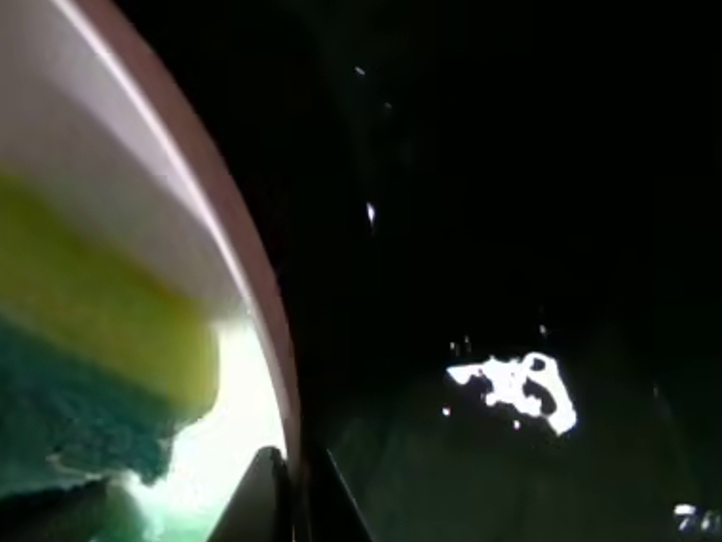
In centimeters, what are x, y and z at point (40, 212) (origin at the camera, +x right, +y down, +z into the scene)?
(-5.6, -1.0, 10.2)

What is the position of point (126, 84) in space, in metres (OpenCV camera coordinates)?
(-0.036, -0.029, 0.091)

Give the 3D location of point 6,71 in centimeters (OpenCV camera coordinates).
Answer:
(-6.0, -3.4, 9.8)

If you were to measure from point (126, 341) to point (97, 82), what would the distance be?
0.041m

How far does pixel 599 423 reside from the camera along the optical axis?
10.0 centimetres

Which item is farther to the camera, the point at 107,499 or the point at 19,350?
the point at 107,499

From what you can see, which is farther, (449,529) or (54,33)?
(449,529)

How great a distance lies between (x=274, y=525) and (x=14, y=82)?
0.275 ft

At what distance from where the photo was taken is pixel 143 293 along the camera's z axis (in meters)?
0.101

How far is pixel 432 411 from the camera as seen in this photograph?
10.9 centimetres

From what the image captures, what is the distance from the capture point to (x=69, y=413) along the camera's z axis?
88mm

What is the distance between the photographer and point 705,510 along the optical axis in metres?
0.101

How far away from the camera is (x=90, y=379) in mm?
87

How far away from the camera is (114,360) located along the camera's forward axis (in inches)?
3.51

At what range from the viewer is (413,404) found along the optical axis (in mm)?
110

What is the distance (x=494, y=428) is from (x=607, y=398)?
0.061ft

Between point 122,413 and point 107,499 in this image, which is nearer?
point 122,413

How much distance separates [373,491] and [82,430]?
0.058 metres

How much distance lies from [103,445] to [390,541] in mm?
64

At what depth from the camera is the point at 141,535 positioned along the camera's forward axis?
0.425 ft

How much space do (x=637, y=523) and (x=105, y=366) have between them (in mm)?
89
